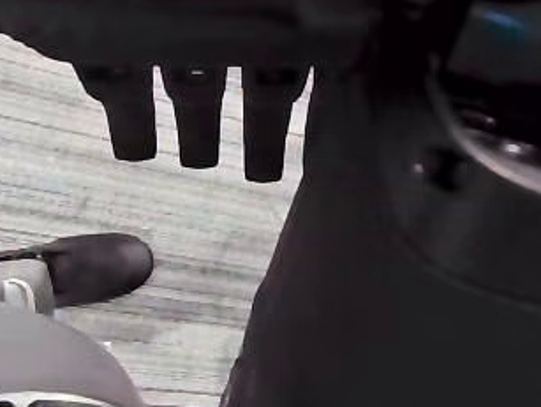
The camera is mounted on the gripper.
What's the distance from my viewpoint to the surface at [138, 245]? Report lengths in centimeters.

59.7 centimeters.

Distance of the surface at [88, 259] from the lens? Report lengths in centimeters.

55.0 centimeters.

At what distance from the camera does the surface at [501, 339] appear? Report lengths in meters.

0.070 meters.

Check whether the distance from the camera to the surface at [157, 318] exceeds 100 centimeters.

No.

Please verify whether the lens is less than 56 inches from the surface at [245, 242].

Yes.

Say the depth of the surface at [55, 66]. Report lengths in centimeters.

58.3 centimeters.

